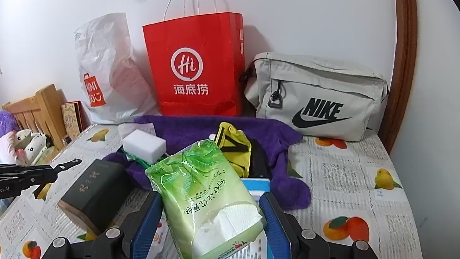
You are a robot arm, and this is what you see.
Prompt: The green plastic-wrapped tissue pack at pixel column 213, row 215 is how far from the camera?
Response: 0.099 m.

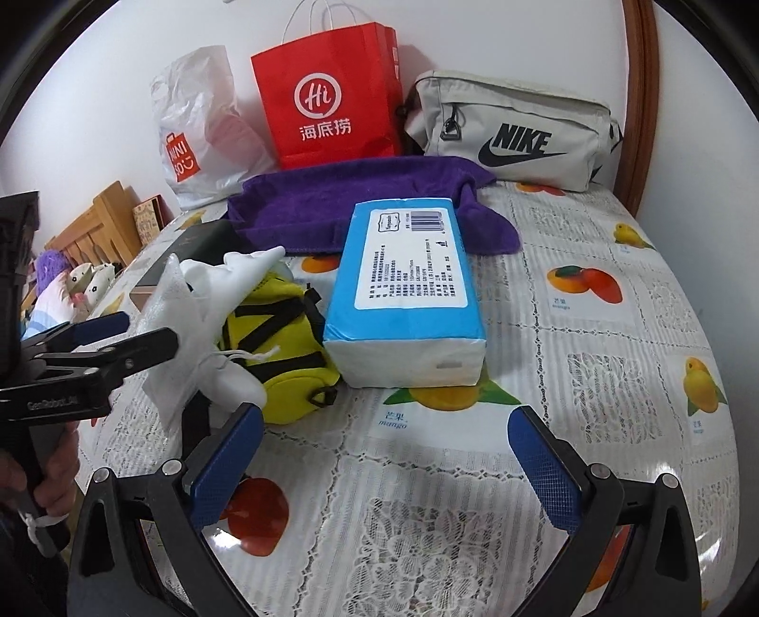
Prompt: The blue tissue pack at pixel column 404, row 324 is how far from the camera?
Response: 0.155 m.

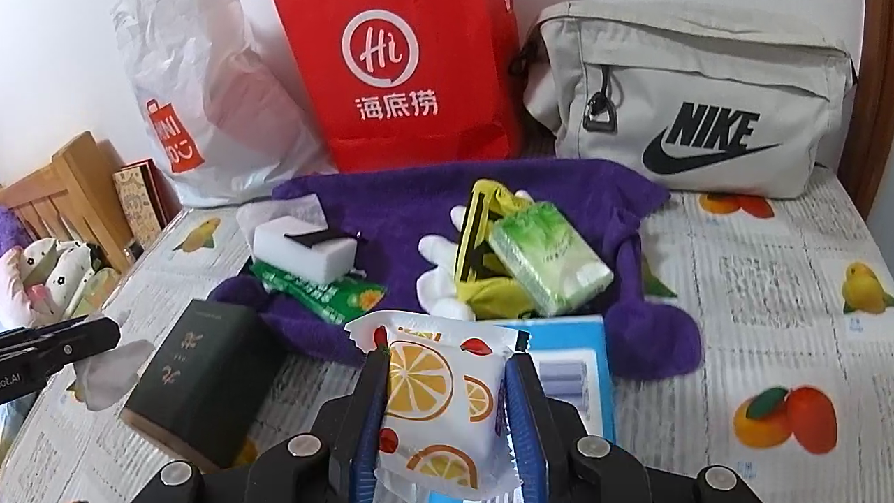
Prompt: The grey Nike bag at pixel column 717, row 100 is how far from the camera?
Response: 0.318 m.

